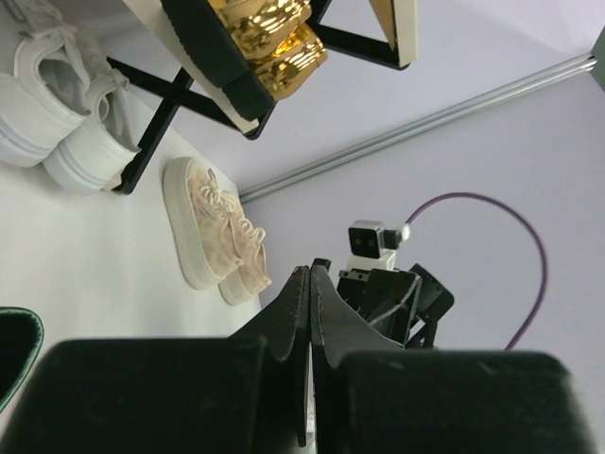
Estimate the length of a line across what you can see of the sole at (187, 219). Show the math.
Actual size ≈ 24.1 cm
Edges: (174, 160), (204, 289)
Size in the image = sqrt((204 - 174)^2 + (289 - 160)^2) = 132 px
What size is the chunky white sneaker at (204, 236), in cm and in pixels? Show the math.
Actual size ≈ 23.7 cm
Edges: (183, 157), (217, 283)
Size in the image = sqrt((217 - 183)^2 + (283 - 157)^2) = 131 px
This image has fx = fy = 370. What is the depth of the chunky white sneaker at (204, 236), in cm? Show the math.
Distance from the camera = focal length * actual size / size in the image = 370 * 23.7 / 131 = 66.9 cm
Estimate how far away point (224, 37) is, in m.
0.28
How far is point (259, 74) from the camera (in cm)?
34.9
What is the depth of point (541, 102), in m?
0.90
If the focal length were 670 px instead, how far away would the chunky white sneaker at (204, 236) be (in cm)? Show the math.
Distance from the camera = focal length * actual size / size in the image = 670 * 23.7 / 131 = 121.2 cm
